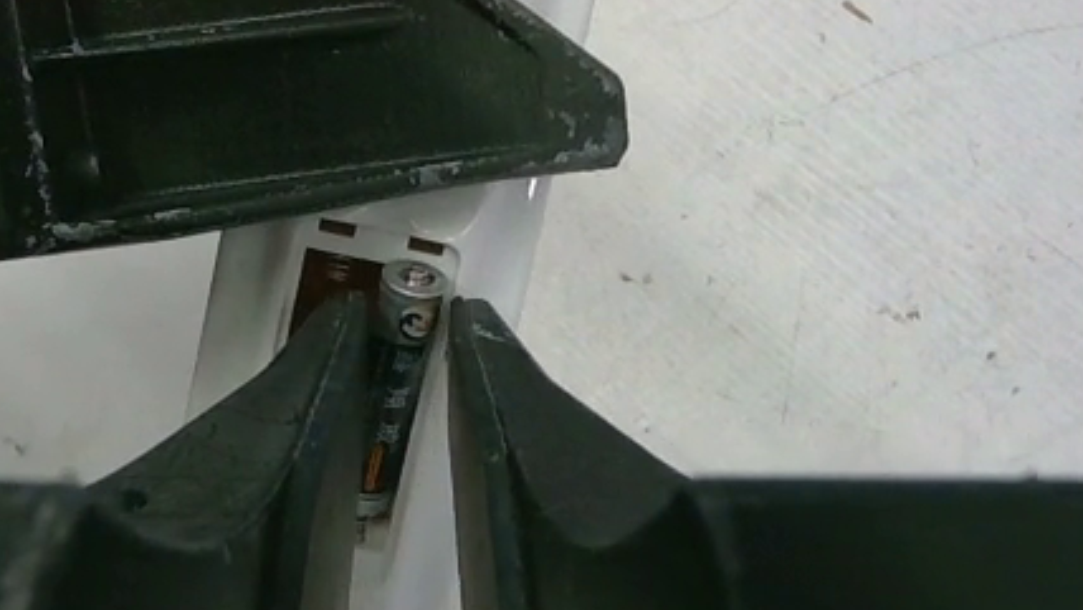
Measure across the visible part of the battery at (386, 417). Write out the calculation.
Physical size ≈ 4.0 cm
Opposite edges: (367, 516), (418, 260)
Apparent size = √((418 − 367)² + (516 − 260)²) = 261 px
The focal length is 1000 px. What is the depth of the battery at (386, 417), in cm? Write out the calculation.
Distance = focal length × physical size / apparent size = 1000 × 4.0 / 261 = 15.3 cm
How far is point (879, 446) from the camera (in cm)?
28.0
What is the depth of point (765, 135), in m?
0.331
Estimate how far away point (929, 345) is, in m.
0.292
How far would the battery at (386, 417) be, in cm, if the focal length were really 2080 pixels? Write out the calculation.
Distance = focal length × physical size / apparent size = 2080 × 4.0 / 261 = 31.9 cm
